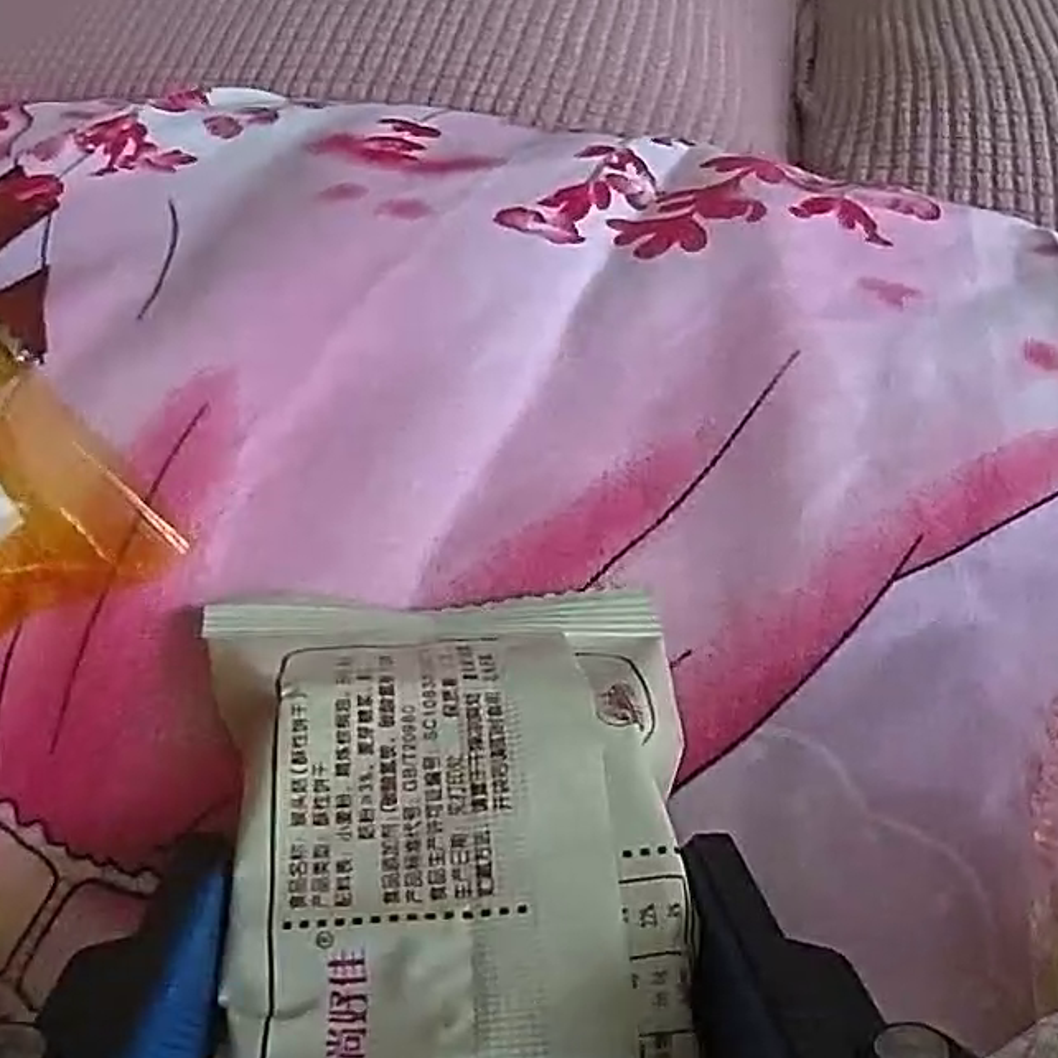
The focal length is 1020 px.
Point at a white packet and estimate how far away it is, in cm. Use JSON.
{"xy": [460, 925], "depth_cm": 10.3}
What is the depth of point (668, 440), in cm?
16.9
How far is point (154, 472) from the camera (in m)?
0.165
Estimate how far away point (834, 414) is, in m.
0.169
